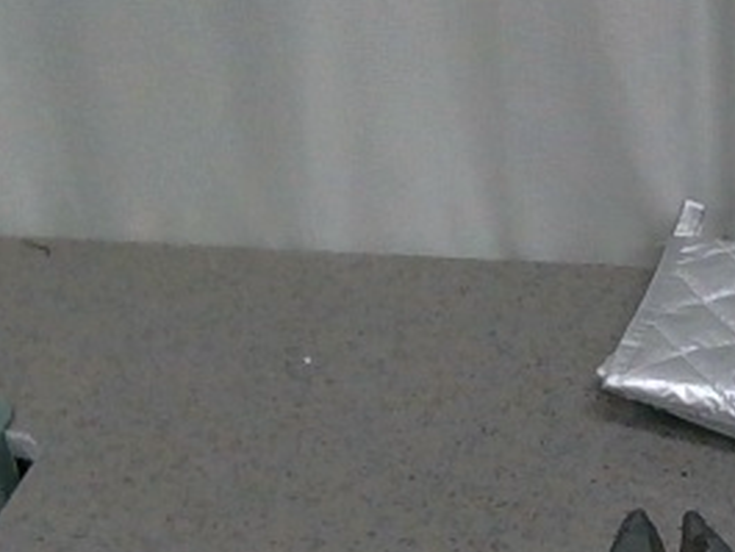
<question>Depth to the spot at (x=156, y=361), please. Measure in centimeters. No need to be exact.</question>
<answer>Seen from the camera, the spot at (x=156, y=361) lies at a depth of 59 centimetres.</answer>
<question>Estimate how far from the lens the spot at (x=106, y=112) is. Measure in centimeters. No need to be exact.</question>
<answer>The distance between the lens and the spot at (x=106, y=112) is 66 centimetres.</answer>
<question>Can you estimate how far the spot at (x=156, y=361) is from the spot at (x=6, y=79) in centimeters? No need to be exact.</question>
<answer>Between the spot at (x=6, y=79) and the spot at (x=156, y=361), the distance is 20 centimetres.</answer>
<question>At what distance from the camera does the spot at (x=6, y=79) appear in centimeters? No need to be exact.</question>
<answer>The spot at (x=6, y=79) appears at a camera distance of 67 centimetres.</answer>
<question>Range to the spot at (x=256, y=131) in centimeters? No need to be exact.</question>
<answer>The distance between the lens and the spot at (x=256, y=131) is 65 centimetres.</answer>
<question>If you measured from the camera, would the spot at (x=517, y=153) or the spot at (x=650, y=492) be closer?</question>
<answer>The nearer to the camera, of the spot at (x=517, y=153) and the spot at (x=650, y=492), is the spot at (x=650, y=492).</answer>
